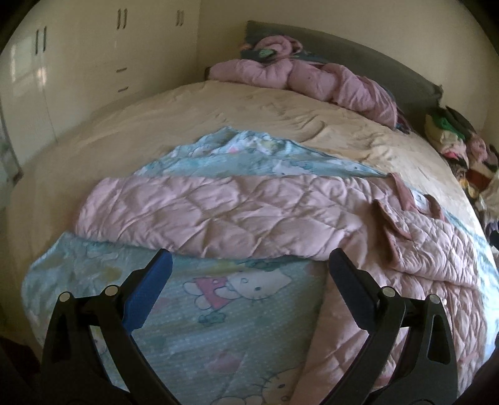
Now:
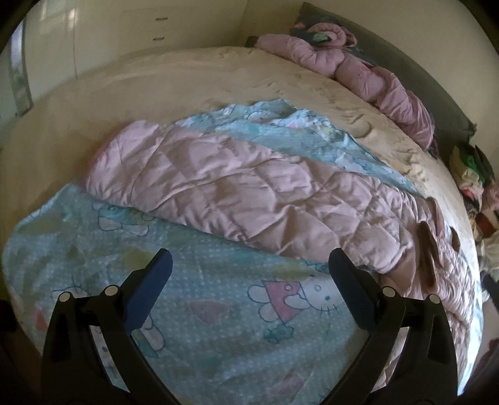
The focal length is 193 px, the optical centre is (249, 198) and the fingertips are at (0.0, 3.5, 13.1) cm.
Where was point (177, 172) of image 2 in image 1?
[129, 211]
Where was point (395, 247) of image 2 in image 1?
[324, 233]
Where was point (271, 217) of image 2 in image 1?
[192, 230]
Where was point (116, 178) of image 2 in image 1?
[93, 222]
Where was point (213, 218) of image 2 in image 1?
[152, 237]
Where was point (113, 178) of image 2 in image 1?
[91, 223]
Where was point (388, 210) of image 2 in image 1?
[325, 200]
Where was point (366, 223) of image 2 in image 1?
[290, 218]
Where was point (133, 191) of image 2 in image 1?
[103, 229]
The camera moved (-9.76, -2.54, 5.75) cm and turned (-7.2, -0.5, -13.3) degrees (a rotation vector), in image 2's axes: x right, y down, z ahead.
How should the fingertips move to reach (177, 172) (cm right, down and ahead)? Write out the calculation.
Match in image 1: (129, 211)
Lens distortion: too large to triangulate
Depth by eye: about 18.9 cm
Right of the camera: about -7.5 cm
Down from the camera: about -2.7 cm
Offset = (right, down, depth) - fingertips = (-7.5, -2.7, 18.9) - (0.0, 3.5, 13.1) = (-7.5, -6.2, 5.8) cm
Is that point where the fingertips would close? no
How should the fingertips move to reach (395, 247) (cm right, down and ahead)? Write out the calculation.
Match in image 1: (324, 233)
Lens distortion: too large to triangulate
Depth by eye: about 19.9 cm
Right of the camera: about 19.8 cm
Down from the camera: about 6.7 cm
Offset = (right, down, depth) - fingertips = (19.8, 6.7, 19.9) - (0.0, 3.5, 13.1) = (19.8, 3.2, 6.8) cm
Is that point where the fingertips would close? no
